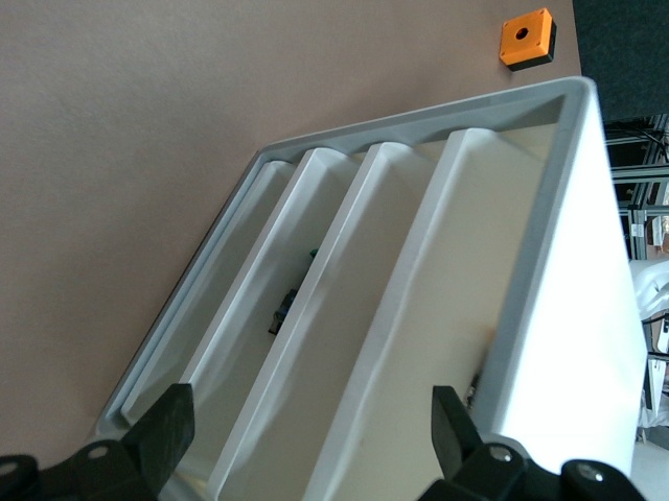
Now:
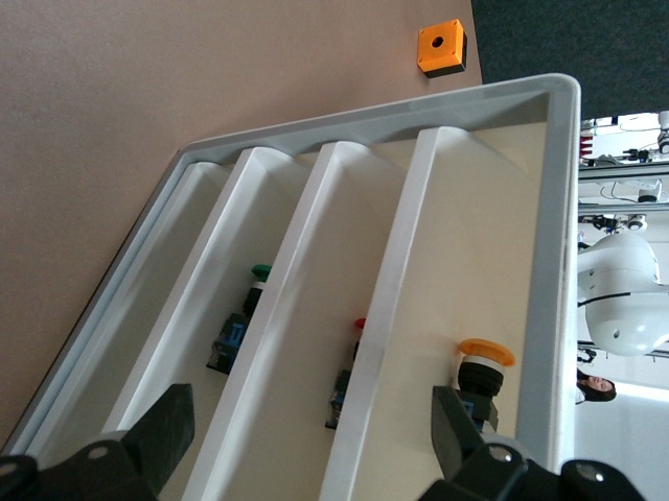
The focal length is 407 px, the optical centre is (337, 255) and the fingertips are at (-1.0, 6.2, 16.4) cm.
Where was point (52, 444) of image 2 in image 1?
[145, 390]
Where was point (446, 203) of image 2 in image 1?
[474, 197]
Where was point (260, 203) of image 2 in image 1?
[322, 194]
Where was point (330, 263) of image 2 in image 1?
[370, 252]
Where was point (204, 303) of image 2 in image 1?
[266, 281]
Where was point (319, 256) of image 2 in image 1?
[359, 245]
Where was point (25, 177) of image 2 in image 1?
[141, 175]
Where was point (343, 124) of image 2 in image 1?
[389, 127]
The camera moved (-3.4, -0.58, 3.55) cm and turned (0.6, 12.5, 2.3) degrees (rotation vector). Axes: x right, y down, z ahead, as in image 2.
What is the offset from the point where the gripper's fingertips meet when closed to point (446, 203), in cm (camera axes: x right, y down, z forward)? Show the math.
Same point in image 1: (474, 197)
Lens distortion: small
With the camera's turn undone = (474, 197) rotated by (-0.6, -12.5, -2.3) degrees = (378, 200)
Shift in x = 378 − 446 = -68 px
Pixels from centre = 378 − 337 = 41 px
Depth = (focal length × move right − pixels from centre × move ahead) / shift = (407 × (-3.4) − 41 × 3.55) / (-68) = (-1383.8 − 145.55) / (-68) = -1529.35 / (-68) = 22.5 cm
Right of the camera = (x − centre x) × depth / focal length = (446 − 337) × 22.5 / 407 = 6.0 cm
Down from the camera = (y − centre y) × depth / focal length = (203 − 255) × 22.5 / 407 = -2.9 cm
From the fingertips = (right, down, depth) − fingertips = (6.0, -2.9, 22.5) − (-1.0, 6.2, 16.4) = (7.0, -9.1, 6.1) cm
Between the fingers? no
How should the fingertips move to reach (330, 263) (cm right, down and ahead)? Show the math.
Same point in image 1: (370, 252)
Lens distortion: small
With the camera's turn undone = (370, 252) rotated by (-0.6, -12.5, -2.3) degrees = (281, 257)
Shift in x = 281 − 330 = -49 px
Pixels from centre = 281 − 337 = -56 px
Depth = (focal length × move right − pixels from centre × move ahead) / shift = (407 × (-3.4) − (-56) × 3.55) / (-49) = (-1383.8 − (-198.8)) / (-49) = -1185 / (-49) = 24.2 cm
Right of the camera = (x − centre x) × depth / focal length = (330 − 337) × 24.2 / 407 = -0.4 cm
Down from the camera = (y − centre y) × depth / focal length = (263 − 255) × 24.2 / 407 = 0.5 cm
From the fingertips = (right, down, depth) − fingertips = (-0.4, 0.5, 24.2) − (-1.0, 6.2, 16.4) = (0.6, -5.7, 7.8) cm
Between the fingers? no
